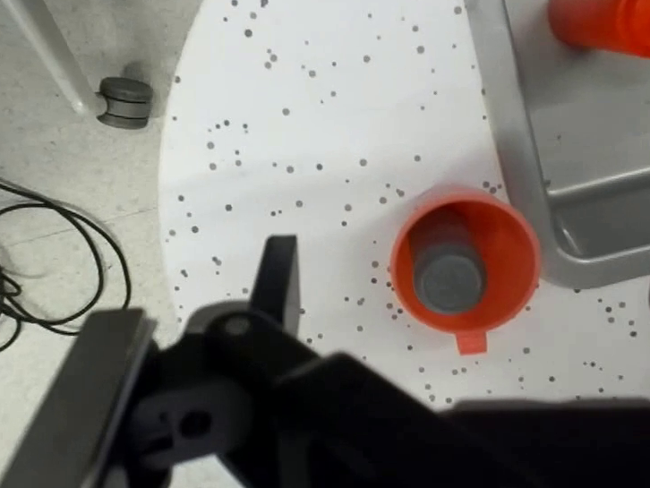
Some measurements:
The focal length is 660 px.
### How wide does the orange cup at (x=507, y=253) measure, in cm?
5.4

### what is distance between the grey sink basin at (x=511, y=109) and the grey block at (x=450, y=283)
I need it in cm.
7.6

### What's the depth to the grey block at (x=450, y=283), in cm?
22.7

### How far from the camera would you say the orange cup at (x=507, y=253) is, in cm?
24.3

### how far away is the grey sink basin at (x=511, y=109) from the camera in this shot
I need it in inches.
10.2

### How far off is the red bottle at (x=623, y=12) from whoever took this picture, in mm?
233

